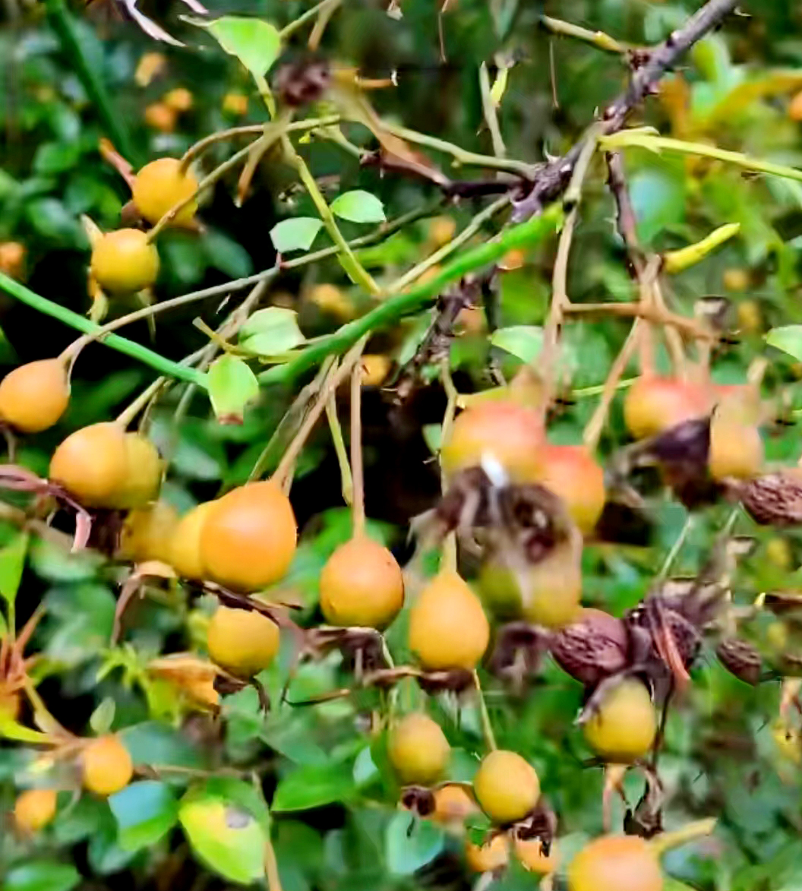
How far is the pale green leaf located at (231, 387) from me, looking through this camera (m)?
0.29 metres.

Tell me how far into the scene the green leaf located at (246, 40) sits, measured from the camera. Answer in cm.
30 centimetres.

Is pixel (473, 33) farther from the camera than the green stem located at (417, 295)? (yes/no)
Yes.

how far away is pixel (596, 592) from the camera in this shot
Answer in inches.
14 inches.

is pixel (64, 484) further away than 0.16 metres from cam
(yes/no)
Yes.

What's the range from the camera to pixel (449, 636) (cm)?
27 centimetres.

